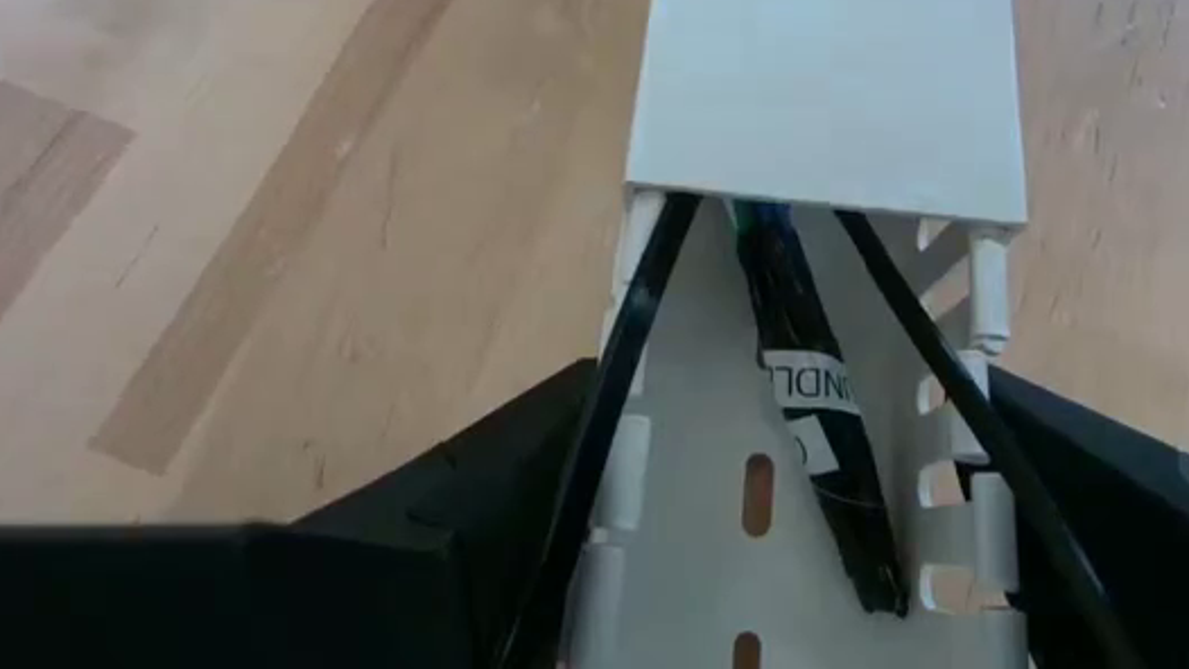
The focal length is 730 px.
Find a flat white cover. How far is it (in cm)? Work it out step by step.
Position in the image: (832, 39)
Endpoints: (649, 39), (1011, 39)
Size in pixels = 1011 - 649 = 362 px
Actual size ≈ 4.7 cm
Depth = focal length · actual size / size in pixels = 730 · 4.7 / 362 = 9.5 cm
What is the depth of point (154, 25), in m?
0.15
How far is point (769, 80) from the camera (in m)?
0.09
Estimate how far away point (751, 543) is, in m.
0.13
